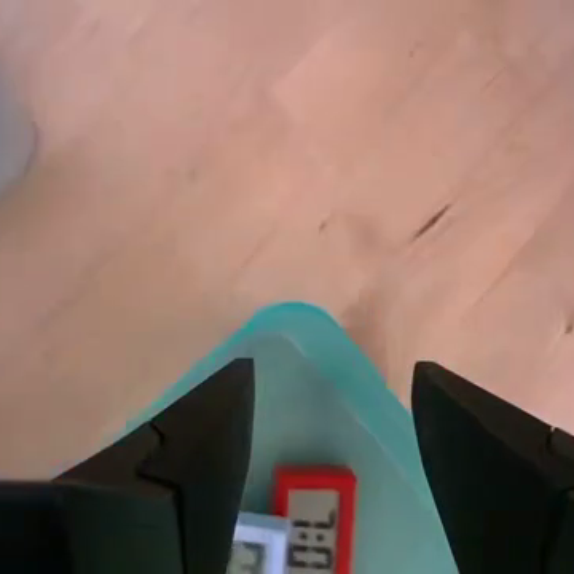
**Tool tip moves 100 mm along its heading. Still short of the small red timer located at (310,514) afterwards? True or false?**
False.

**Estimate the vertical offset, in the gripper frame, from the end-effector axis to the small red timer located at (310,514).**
108 mm down.

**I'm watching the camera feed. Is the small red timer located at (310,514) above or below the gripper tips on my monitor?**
Below.

